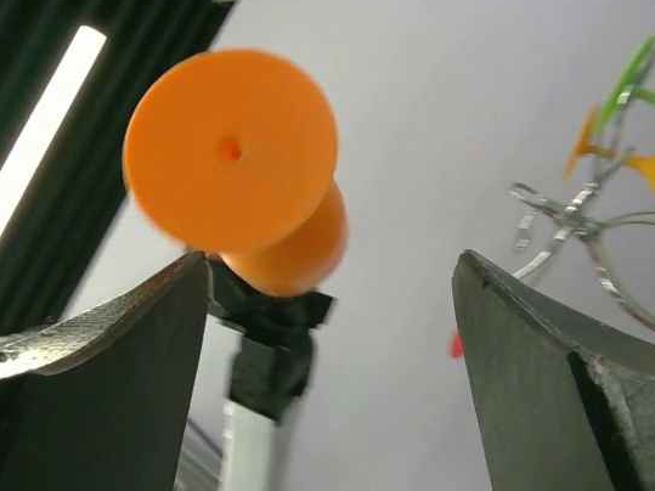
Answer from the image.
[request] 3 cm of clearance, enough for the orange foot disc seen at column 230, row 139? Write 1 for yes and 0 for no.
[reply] 0
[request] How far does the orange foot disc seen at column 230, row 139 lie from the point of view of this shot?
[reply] 17.9 cm
